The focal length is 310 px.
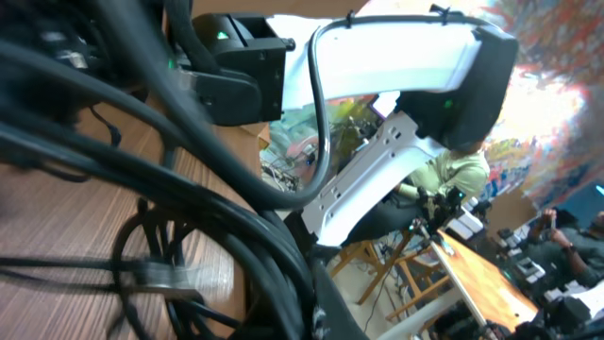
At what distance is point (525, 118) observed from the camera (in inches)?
116.14

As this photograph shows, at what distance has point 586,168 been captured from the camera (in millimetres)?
3487

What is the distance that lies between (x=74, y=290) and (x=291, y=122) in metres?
2.378

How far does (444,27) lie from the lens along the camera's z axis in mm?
256

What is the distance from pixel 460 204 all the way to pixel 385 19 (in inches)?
56.84

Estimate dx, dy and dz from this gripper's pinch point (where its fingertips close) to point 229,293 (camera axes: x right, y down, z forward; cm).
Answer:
(-10.8, 15.0, 36.3)

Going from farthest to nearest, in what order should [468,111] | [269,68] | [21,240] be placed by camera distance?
1. [21,240]
2. [468,111]
3. [269,68]

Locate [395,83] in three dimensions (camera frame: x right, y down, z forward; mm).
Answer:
(81, -75, 264)

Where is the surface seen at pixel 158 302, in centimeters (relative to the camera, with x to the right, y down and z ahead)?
(-17.7, 16.1, 37.3)

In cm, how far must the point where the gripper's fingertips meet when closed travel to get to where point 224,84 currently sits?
13.2

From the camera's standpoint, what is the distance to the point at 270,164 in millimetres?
2874

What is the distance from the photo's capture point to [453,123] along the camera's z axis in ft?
1.008

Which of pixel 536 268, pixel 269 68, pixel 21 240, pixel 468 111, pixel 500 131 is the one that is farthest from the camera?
pixel 500 131

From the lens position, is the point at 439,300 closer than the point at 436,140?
No

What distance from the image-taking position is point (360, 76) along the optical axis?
9.68 inches

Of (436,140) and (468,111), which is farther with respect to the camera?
(436,140)

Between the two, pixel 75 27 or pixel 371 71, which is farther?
pixel 371 71

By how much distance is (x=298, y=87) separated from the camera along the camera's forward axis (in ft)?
0.733

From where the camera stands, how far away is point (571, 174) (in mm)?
3501

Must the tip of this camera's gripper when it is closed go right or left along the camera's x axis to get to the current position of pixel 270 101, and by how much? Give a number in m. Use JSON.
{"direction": "left", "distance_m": 0.022}

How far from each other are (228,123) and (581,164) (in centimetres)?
457.4

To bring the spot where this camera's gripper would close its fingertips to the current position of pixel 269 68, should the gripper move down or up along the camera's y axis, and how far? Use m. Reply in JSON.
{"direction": "up", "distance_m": 0.100}

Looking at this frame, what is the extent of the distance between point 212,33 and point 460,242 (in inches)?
72.61

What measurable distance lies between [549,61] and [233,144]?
308.1 cm

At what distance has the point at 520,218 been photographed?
12.556 ft

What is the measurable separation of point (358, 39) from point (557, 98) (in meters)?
3.601

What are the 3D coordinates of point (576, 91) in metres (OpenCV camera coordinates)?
(2.577, -0.752, 2.853)
